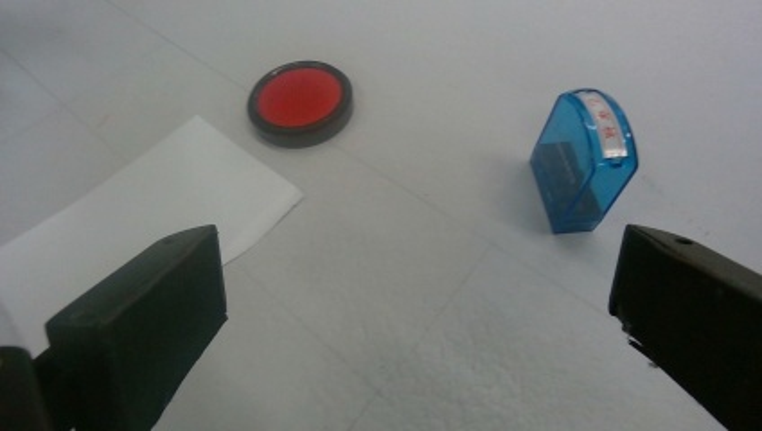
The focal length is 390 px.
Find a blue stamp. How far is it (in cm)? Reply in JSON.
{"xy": [583, 157], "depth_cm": 16.6}
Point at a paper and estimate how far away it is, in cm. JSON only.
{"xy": [135, 216], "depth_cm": 22.9}
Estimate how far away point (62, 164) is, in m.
0.256
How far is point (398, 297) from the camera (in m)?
0.191
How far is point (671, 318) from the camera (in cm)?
7.5
